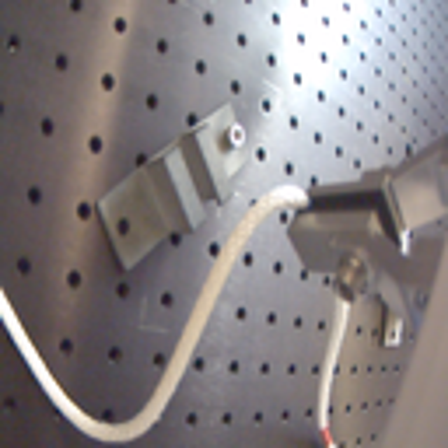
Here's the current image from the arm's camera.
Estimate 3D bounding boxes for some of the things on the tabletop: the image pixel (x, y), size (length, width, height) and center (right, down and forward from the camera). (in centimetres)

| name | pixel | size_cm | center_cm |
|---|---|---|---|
| metal bracket | [166, 194] | [8.7, 3.0, 2.8] | [-1.7, -1.7, 17.8] |

